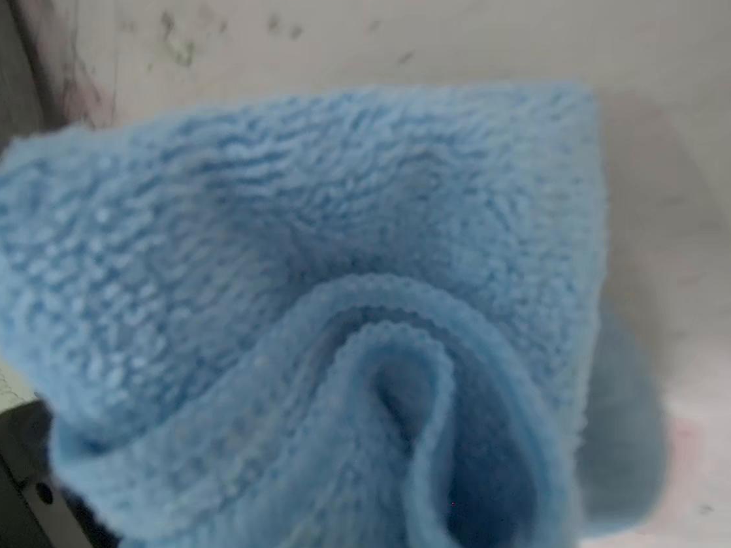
For this image, determine the depth of the surface at (x=242, y=10). Answer in a sentence. Answer: The surface at (x=242, y=10) lies at roughly 10.5 centimetres from the camera.
Relative to the camera, is the surface at (x=242, y=29) farther off than the surface at (x=681, y=250)? Write 1 for yes and 0 for no. Answer: 1
i need the depth for the surface at (x=696, y=121)
Answer in a sentence. Answer: The surface at (x=696, y=121) sits 7.1 centimetres from the camera.
Which of these two is further from the camera: the surface at (x=2, y=13), the surface at (x=572, y=61)? Answer in a sentence. Answer: Comparing the surface at (x=572, y=61) and the surface at (x=2, y=13), the more distant object is the surface at (x=2, y=13).
Estimate the distance from the camera to the surface at (x=712, y=382). Answer in a sentence. Answer: In this image, the depth of the surface at (x=712, y=382) is roughly 9.2 centimetres.
Measure the straight-line distance from the surface at (x=572, y=61) to the surface at (x=696, y=121). Answer in a sentence. Answer: The distance of the surface at (x=572, y=61) from the surface at (x=696, y=121) is about 2.1 centimetres.
What distance is there between the surface at (x=242, y=10) and the surface at (x=2, y=13)? Answer in a sentence. Answer: The 3D distance between the surface at (x=242, y=10) and the surface at (x=2, y=13) comes to 10.8 centimetres.
